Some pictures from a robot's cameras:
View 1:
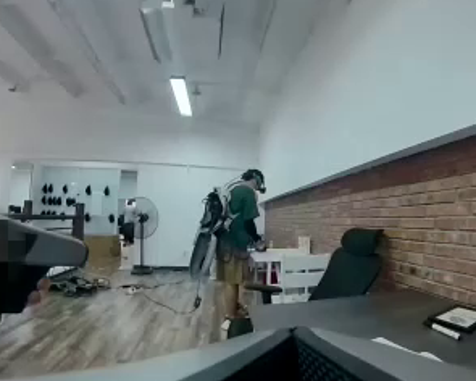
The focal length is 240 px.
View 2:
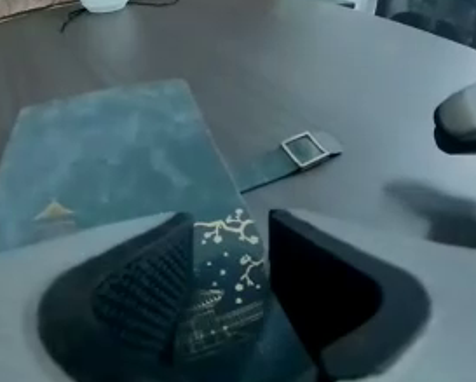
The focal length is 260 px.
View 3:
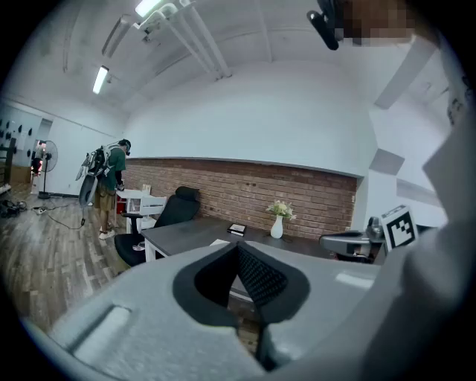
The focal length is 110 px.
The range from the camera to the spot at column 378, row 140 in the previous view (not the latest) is 0.20 metres.
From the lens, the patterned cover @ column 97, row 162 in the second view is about 0.15 metres away.
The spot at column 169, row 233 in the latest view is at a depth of 0.64 metres.
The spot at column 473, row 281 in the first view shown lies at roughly 0.61 metres from the camera.
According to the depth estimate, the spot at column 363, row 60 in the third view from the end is 1.28 metres from the camera.
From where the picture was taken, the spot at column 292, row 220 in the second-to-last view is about 0.11 metres away.
